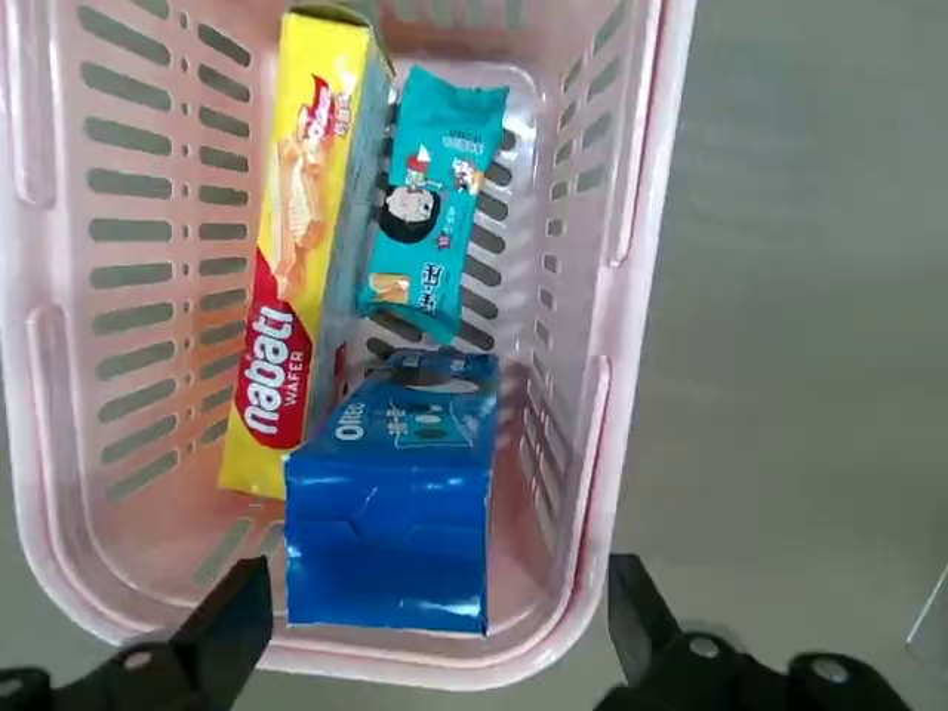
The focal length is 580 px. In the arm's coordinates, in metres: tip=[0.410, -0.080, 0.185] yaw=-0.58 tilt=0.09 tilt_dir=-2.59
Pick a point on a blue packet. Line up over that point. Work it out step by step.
Blue packet: pixel (393, 511)
Where the gripper would land: (447, 545)
Offset right in the picture: about -0.015 m
Offset up in the picture: about 0.010 m
Picture right, in the arm's axes = (cos(yaw), sin(yaw)) = (cos(-0.58), sin(-0.58)) = (0.836, -0.548)
Picture up, in the arm's axes = (-sin(yaw), cos(yaw)) = (0.548, 0.836)
Move = offset right * picture right + offset up * picture up = -0.015 * (0.836, -0.548) + 0.010 * (0.548, 0.836) = (-0.007, 0.017) m
Target = tip + move = (0.410, -0.080) + (-0.007, 0.017) = (0.403, -0.063) m
Length of the move = sqrt((-0.007)^2 + 0.017^2) = 0.018 m
Lined up already (within 0.02 m)? 0.018 < 0.02, so yes
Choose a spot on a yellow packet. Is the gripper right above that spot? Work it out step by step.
Yellow packet: pixel (298, 267)
Where the gripper would land: (447, 545)
Offset right in the picture: about -0.064 m
Offset up in the picture: about 0.075 m
Picture right, in the arm's axes = (cos(yaw), sin(yaw)) = (cos(-0.58), sin(-0.58)) = (0.836, -0.548)
Picture up, in the arm's axes = (-sin(yaw), cos(yaw)) = (0.548, 0.836)
Move = offset right * picture right + offset up * picture up = -0.064 * (0.836, -0.548) + 0.075 * (0.548, 0.836) = (-0.012, 0.098) m
Target = tip + move = (0.410, -0.080) + (-0.012, 0.098) = (0.398, 0.018) m
Length of the move = sqrt((-0.012)^2 + 0.098^2) = 0.099 m
Lined up (within 0.02 m)? 0.099 >= 0.02, so no
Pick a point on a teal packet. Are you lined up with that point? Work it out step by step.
Teal packet: pixel (431, 200)
Where the gripper would land: (447, 545)
Offset right in the picture: about -0.017 m
Offset up in the picture: about 0.105 m
Picture right, in the arm's axes = (cos(yaw), sin(yaw)) = (cos(-0.58), sin(-0.58)) = (0.836, -0.548)
Picture up, in the arm's axes = (-sin(yaw), cos(yaw)) = (0.548, 0.836)
Move = offset right * picture right + offset up * picture up = -0.017 * (0.836, -0.548) + 0.105 * (0.548, 0.836) = (0.043, 0.097) m
Target = tip + move = (0.410, -0.080) + (0.043, 0.097) = (0.453, 0.017) m
Length of the move = sqrt(0.043^2 + 0.097^2) = 0.106 m
Lined up (within 0.02 m)? 0.106 >= 0.02, so no
